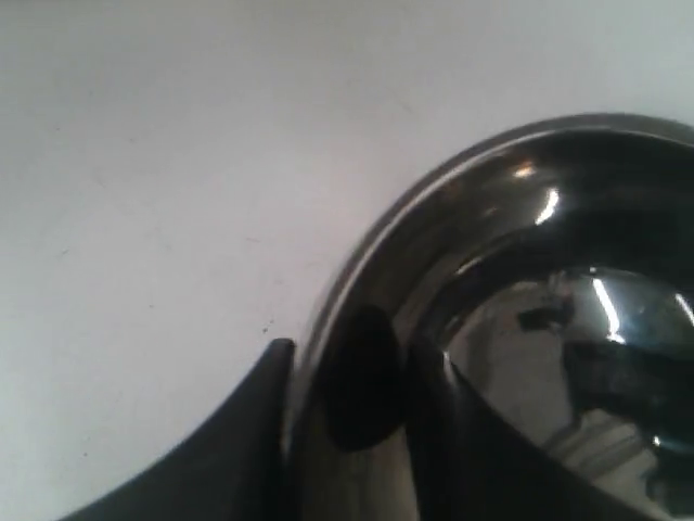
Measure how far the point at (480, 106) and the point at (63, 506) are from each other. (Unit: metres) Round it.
0.15 metres or so.
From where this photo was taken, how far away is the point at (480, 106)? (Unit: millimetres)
Looks like 153 millimetres.
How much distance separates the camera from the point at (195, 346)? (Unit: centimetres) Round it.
About 13 centimetres.
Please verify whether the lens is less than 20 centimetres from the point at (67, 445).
Yes
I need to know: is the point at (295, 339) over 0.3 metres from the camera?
No
